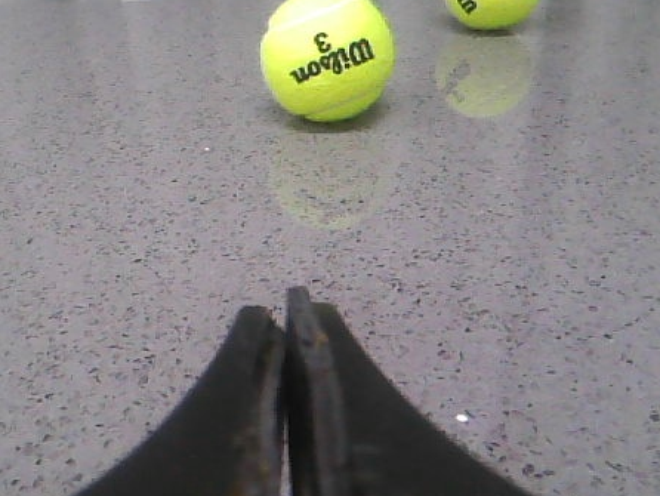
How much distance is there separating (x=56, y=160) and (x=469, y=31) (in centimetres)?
30.4

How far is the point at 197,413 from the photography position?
0.281ft

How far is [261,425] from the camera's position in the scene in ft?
0.28

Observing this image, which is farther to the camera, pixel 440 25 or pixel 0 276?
pixel 440 25

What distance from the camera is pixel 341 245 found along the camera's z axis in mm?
273

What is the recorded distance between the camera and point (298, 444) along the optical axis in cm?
10.7

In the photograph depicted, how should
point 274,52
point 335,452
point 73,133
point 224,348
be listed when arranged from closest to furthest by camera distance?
point 335,452 < point 224,348 < point 274,52 < point 73,133

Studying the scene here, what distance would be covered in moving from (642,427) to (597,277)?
6.7cm

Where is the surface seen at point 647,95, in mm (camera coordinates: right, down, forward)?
(169, -82, 396)

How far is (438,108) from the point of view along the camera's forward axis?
38.6 cm

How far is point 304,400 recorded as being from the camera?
0.10m

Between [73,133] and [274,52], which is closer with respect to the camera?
[274,52]

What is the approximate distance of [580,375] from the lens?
21.5 centimetres

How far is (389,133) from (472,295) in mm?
137

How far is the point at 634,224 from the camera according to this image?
11.17 inches

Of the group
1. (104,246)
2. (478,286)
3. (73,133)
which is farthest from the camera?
(73,133)

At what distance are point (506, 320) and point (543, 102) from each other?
19.4 cm

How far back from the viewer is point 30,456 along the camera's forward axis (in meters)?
0.19

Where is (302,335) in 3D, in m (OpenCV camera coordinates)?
(-0.004, 0.013, 0.107)

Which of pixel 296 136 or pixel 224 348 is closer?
pixel 224 348

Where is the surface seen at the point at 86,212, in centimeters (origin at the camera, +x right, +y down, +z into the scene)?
(-10.2, -1.5, 29.8)

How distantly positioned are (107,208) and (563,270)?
18.0 centimetres

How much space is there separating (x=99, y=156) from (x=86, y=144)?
0.060ft
